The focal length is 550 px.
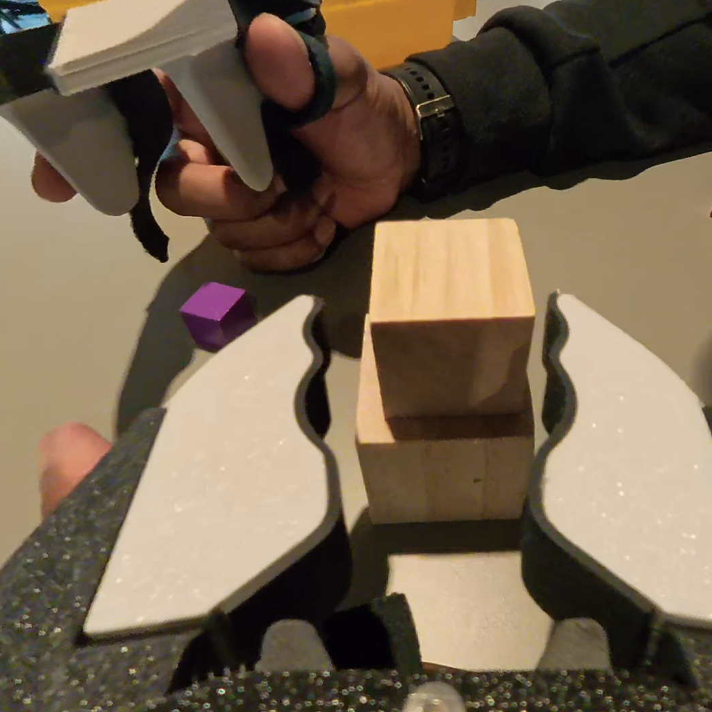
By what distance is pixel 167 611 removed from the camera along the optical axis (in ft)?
0.219

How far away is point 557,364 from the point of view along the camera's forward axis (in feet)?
0.325

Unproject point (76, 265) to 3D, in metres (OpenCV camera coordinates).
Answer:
(-0.137, -0.047, 0.306)

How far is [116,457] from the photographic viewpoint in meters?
0.089

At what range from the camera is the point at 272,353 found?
0.109 m

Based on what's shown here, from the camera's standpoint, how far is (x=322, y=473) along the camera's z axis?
3.23 inches

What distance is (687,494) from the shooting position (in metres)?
0.071

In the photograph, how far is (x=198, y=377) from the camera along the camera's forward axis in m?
0.105

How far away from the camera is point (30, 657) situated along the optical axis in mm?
64

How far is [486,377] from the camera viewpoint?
135mm

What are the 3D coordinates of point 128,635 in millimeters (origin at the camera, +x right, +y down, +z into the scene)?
(-24, 31, 65)

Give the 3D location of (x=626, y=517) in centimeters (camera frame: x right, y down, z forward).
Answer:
(3.8, 2.2, 6.9)
